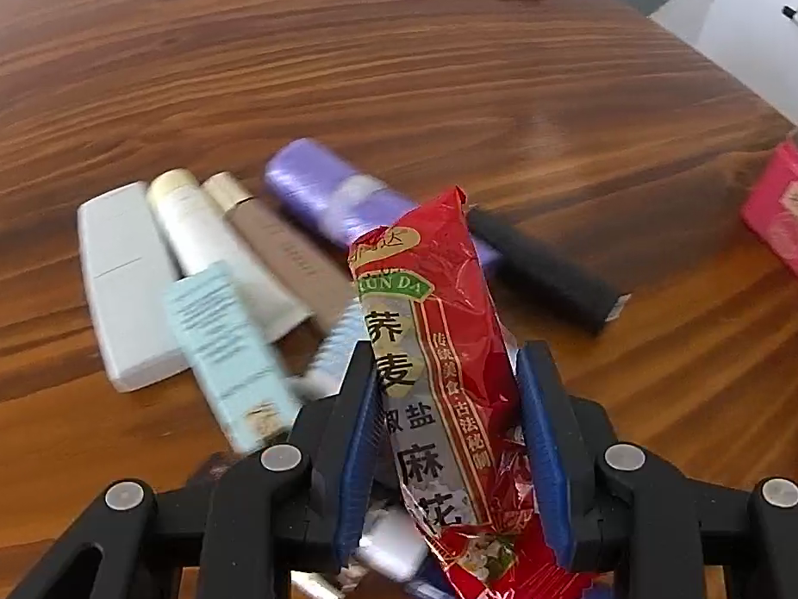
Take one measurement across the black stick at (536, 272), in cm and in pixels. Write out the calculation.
True span: about 2.5 cm
Endpoints: (522, 295), (552, 247)
Apparent span = sqrt((552 - 522)^2 + (295 - 247)^2) = 57 px
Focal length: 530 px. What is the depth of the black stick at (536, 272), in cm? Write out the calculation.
Distance from the camera = focal length * true span / apparent span = 530 * 2.5 / 57 = 23.2 cm
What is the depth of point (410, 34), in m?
0.406
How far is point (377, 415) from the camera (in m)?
0.100
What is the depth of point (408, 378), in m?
0.106
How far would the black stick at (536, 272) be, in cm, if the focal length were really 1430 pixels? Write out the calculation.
Distance from the camera = focal length * true span / apparent span = 1430 * 2.5 / 57 = 62.7 cm
